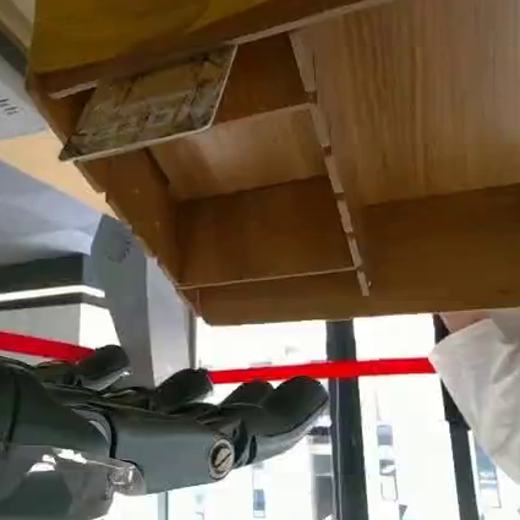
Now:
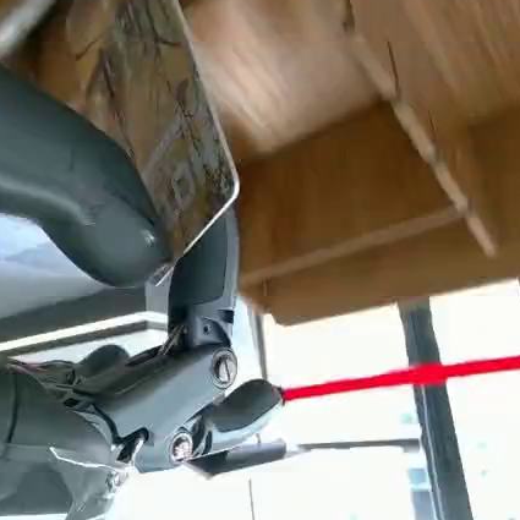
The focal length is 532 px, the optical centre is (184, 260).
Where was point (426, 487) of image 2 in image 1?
[329, 473]
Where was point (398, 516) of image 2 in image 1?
[299, 504]
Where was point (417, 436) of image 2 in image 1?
[327, 426]
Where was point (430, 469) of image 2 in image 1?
[334, 456]
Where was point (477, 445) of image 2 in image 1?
[379, 439]
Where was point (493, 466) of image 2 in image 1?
[390, 458]
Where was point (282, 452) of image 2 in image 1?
hidden
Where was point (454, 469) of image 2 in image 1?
[356, 458]
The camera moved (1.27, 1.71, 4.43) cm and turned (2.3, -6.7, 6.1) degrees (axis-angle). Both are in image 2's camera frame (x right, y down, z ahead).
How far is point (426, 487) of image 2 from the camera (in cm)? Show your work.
In image 1: (329, 473)
Lens distortion: small
With the camera's turn undone = (329, 473) rotated by (-2.3, 6.7, -6.1) degrees = (426, 487)
Parallax in x = 426 - 426 = 0 px, too small to triangulate
Depth ≈ 320.1 cm
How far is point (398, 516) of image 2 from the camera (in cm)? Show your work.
In image 1: (299, 504)
Lens distortion: small
With the camera's turn undone = (299, 504) rotated by (-2.3, 6.7, -6.1) degrees = (397, 522)
Parallax in y = 522 - 516 = 6 px, too small to triangulate
Depth ≈ 332.4 cm
